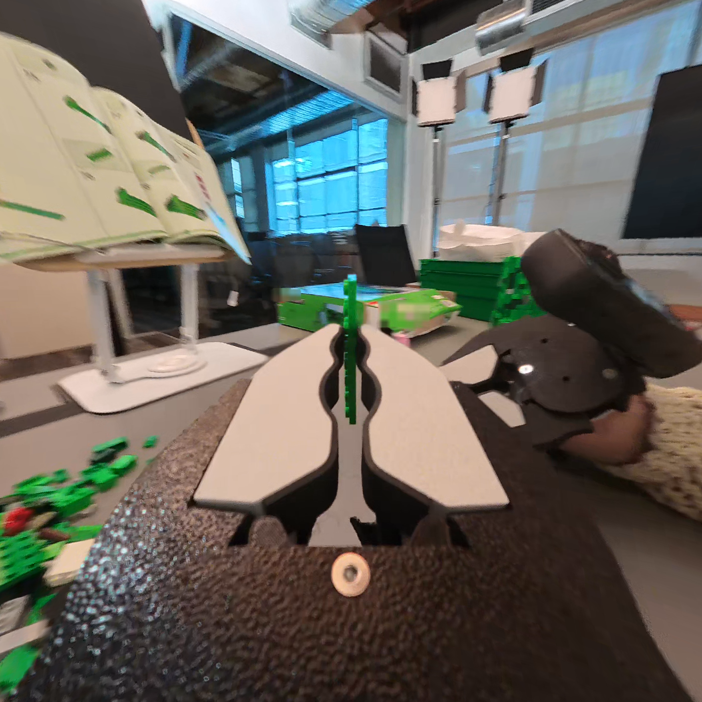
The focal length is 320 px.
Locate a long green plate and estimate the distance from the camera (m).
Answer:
(350,311), 0.127 m

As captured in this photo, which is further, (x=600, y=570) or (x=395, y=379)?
(x=395, y=379)

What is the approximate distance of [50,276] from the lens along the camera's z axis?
284.6 centimetres

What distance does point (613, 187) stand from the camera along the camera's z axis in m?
3.292

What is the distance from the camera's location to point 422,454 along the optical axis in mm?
74

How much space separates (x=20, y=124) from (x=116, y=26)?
0.836ft

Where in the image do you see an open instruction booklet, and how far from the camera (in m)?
[88, 166], 0.302 m

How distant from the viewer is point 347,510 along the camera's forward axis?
0.209 metres

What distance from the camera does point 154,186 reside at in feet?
1.218

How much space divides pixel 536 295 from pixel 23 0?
524 millimetres

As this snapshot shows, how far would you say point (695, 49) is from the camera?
2.748 meters

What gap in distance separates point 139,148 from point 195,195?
2.81 inches

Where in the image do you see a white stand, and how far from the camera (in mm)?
(163, 374), 417 mm

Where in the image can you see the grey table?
(221, 386)

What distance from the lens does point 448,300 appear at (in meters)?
0.654

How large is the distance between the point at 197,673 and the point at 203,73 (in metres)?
4.921

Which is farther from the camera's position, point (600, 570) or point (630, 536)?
point (630, 536)

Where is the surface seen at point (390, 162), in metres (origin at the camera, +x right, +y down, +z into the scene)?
(0.536, -2.519, 4.292)

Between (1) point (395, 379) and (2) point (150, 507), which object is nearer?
(2) point (150, 507)

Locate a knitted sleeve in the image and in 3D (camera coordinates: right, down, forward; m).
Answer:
(694, 457), at (0.192, 0.059, 0.182)

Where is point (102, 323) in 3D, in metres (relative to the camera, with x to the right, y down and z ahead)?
(-0.284, -0.032, 0.366)

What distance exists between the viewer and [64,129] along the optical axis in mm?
291
